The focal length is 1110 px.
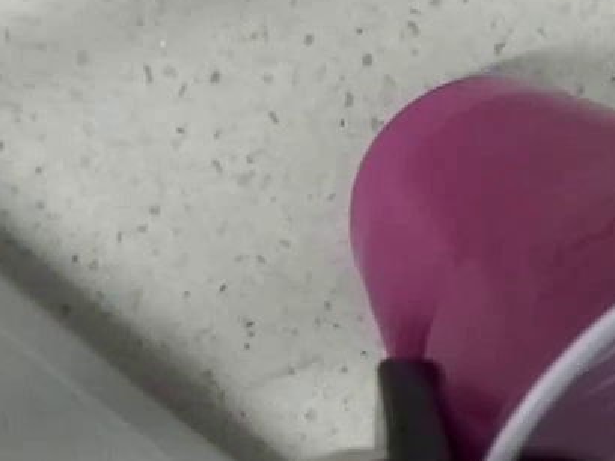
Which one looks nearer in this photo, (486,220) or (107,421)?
(486,220)

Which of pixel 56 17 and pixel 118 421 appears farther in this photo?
pixel 118 421

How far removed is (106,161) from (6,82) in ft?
0.09

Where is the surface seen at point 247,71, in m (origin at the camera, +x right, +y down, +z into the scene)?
(-0.013, -0.035, 0.246)

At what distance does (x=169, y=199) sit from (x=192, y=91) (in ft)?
0.08

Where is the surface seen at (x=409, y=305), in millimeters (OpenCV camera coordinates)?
(17, 13, 188)

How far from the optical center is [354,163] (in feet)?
0.85

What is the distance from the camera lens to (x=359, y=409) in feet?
0.91

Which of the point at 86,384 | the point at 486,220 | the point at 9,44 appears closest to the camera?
the point at 486,220

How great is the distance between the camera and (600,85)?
26.6cm

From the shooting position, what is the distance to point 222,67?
244 millimetres

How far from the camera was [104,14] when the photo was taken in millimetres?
235

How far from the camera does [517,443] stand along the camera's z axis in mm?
135

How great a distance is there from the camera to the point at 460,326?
0.517 feet

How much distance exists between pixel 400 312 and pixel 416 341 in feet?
0.05

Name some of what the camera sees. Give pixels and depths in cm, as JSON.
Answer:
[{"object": "purple cup", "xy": [564, 193], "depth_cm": 15.6}]

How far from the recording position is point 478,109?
0.720ft

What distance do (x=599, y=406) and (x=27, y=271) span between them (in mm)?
126
